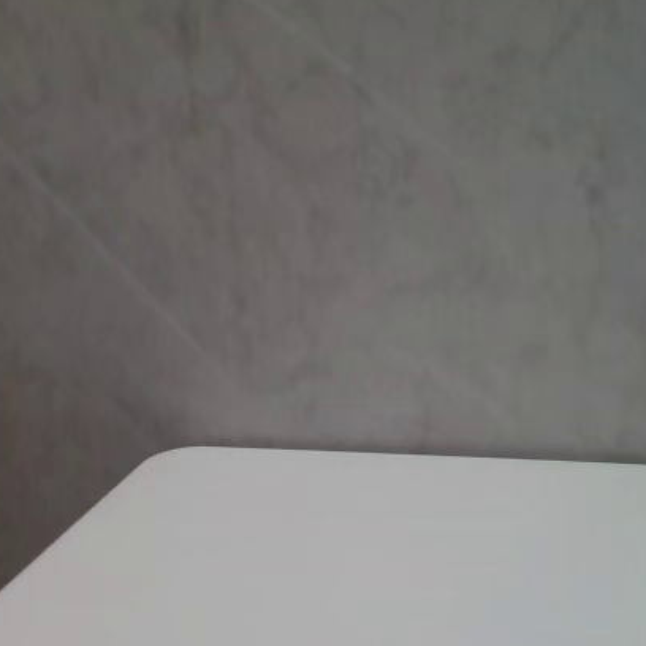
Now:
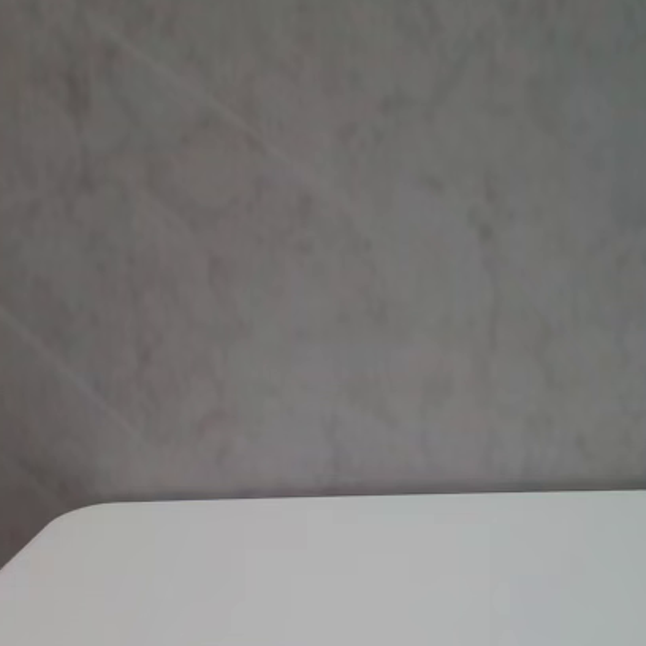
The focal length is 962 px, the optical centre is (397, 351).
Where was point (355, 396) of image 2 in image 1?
[447, 356]
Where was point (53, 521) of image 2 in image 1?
[146, 461]
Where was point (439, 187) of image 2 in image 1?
[548, 145]
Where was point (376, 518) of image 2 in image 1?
[462, 480]
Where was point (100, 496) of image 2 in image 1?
[190, 439]
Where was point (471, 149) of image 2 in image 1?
[584, 106]
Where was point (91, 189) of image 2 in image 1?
[196, 133]
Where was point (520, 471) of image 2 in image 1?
[612, 442]
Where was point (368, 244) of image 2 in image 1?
[470, 201]
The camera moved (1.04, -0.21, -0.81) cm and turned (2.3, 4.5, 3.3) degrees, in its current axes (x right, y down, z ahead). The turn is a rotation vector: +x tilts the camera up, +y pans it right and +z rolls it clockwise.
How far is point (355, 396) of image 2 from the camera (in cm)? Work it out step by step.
In image 1: (447, 356)
Lens distortion: small
With the camera's turn undone = (447, 356) rotated by (-2.3, -4.5, -3.3) degrees = (373, 394)
Shift in x = 373 − 355 = 18 px
Pixels from centre = 373 − 397 = -24 px
Depth = (focal length × move right − pixels from centre × move ahead) ÷ shift = (962 × 1.04 − (-24) × (-0.81)) ÷ 18 = (1000.48 − 19.44) ÷ 18 = 981.04 ÷ 18 = 54.5 cm
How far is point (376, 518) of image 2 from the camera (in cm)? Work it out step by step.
In image 1: (462, 480)
Lens distortion: small
With the camera's turn undone = (462, 480) rotated by (-2.3, -4.5, -3.3) degrees = (395, 517)
Shift in x = 395 − 376 = 19 px
Pixels from centre = 395 − 397 = -2 px
Depth = (focal length × move right − pixels from centre × move ahead) ÷ shift = (962 × 1.04 − (-2) × (-0.81)) ÷ 19 = (1000.48 − 1.62) ÷ 19 = 998.86 ÷ 19 = 52.6 cm
